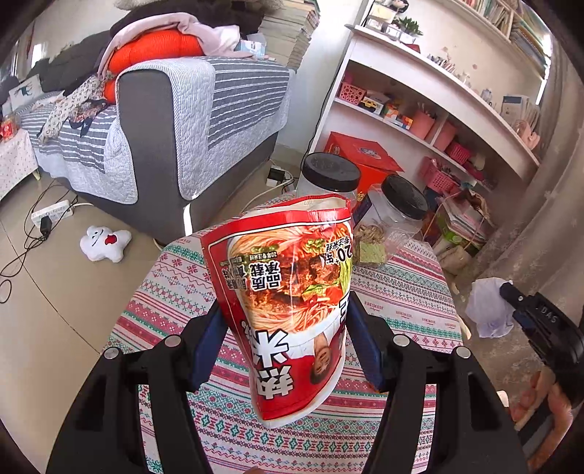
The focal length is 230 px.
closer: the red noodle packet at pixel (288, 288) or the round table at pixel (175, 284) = red noodle packet
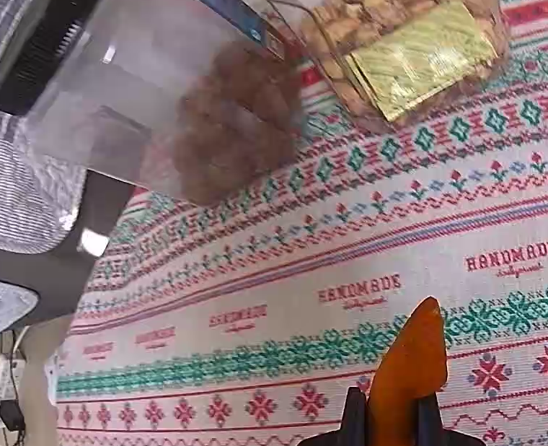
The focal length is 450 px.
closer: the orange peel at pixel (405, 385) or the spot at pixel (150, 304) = orange peel at pixel (405, 385)
